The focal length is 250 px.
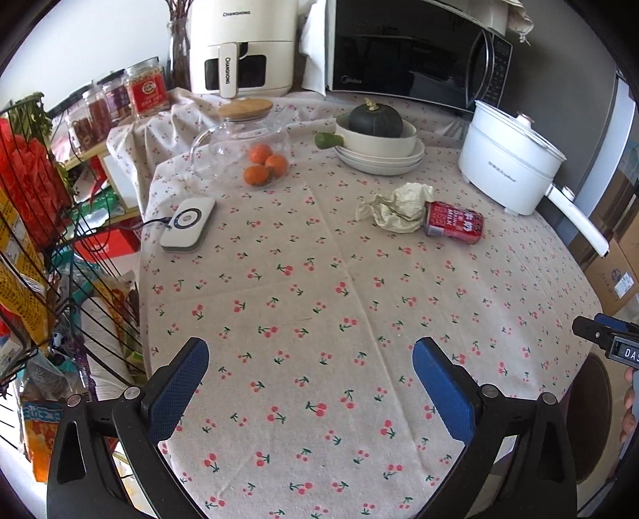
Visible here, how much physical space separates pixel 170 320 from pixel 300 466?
0.197 metres

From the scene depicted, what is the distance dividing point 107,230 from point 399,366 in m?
0.887

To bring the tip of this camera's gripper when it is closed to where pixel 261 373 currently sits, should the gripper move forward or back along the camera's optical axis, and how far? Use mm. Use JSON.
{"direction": "forward", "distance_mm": 78}

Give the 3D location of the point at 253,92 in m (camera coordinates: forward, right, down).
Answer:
(0.409, -0.125, -0.375)

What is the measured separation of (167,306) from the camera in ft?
0.790

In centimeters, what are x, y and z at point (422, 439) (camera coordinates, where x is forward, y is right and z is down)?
(16.9, 10.1, 15.7)

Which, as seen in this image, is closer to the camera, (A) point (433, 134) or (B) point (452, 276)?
(B) point (452, 276)

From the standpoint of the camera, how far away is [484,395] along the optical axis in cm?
6.0

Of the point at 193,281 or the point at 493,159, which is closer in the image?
the point at 193,281

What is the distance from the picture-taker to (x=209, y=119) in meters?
0.401

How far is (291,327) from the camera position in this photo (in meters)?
0.238

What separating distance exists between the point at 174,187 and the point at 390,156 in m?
0.378

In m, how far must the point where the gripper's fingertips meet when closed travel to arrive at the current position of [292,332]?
0.109

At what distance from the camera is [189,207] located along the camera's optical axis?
0.322 metres

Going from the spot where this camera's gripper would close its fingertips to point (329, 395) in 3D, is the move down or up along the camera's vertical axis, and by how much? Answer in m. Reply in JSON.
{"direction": "down", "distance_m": 0.078}

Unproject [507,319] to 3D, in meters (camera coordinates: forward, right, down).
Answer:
(0.236, 0.250, 0.065)

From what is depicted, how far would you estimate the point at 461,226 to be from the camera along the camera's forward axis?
0.926 feet

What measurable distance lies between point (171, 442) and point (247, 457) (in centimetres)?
7.4

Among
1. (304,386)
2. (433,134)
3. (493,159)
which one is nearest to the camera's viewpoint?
(304,386)

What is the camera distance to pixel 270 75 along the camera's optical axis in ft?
1.310

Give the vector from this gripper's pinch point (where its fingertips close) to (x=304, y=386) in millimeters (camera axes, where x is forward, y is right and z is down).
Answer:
(72, -7, 71)

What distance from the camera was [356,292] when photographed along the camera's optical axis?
0.264 metres

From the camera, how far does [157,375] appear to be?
0.072 m

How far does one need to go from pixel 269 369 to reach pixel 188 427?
0.325 ft

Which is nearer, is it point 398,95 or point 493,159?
point 493,159

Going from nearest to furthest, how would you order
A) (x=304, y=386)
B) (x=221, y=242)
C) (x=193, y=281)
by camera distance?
(x=304, y=386)
(x=193, y=281)
(x=221, y=242)

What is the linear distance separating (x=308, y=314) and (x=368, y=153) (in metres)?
0.291
